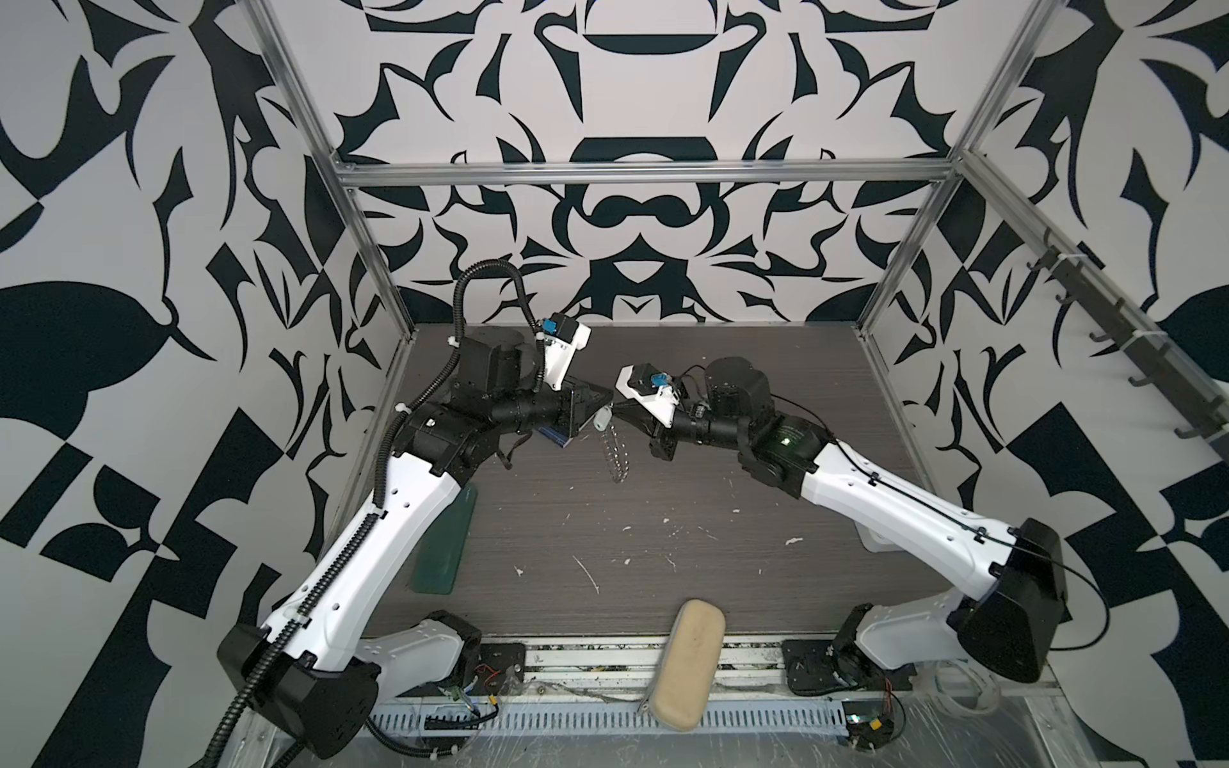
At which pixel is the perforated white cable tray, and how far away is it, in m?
(444, 718), 0.740 m
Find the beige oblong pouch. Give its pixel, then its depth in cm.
(689, 676), 72.4 cm
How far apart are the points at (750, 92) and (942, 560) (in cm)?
78.1
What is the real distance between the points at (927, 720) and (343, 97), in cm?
137.2
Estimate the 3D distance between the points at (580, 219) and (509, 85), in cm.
28.8
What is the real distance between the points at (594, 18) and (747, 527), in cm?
89.8
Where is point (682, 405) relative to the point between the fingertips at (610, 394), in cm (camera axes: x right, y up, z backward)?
9.3, -1.2, 5.4
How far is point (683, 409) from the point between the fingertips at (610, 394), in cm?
11.2
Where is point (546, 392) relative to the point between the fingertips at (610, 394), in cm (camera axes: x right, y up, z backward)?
-7.8, 0.7, 8.9
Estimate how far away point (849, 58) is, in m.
0.807
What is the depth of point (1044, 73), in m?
0.780
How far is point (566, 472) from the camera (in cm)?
100.7
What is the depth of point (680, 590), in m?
0.836
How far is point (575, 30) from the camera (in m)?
0.776
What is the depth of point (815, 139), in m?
0.919
